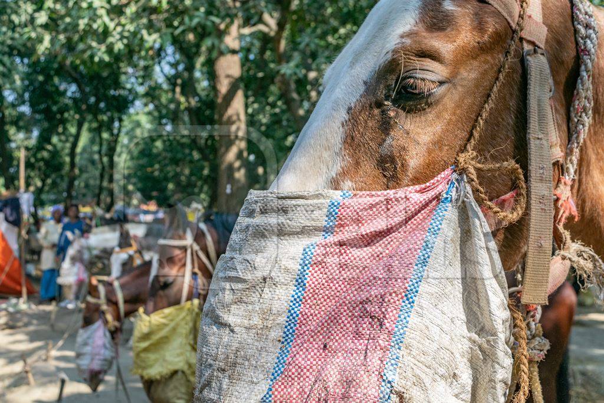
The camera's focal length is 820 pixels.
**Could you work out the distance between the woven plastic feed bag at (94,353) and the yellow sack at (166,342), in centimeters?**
That's roughly 58.4 cm.

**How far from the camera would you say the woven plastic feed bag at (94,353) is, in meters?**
Estimated at 4.268 m.

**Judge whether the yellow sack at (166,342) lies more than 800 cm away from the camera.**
No

